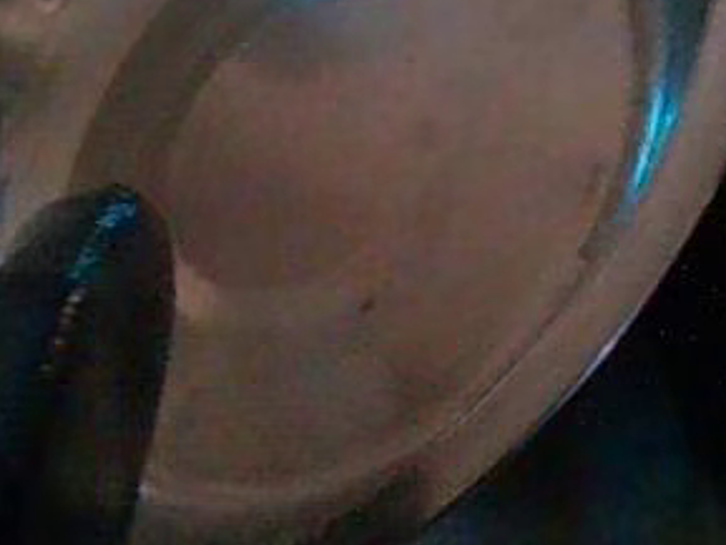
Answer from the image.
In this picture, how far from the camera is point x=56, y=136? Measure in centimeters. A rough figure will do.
17 centimeters
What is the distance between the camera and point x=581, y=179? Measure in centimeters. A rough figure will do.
12 centimeters
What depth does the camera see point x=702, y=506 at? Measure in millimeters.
90 millimeters
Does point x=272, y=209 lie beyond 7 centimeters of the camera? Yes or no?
yes
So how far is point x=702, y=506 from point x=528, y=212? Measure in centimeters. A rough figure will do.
4 centimeters
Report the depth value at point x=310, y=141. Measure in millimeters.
148 millimeters
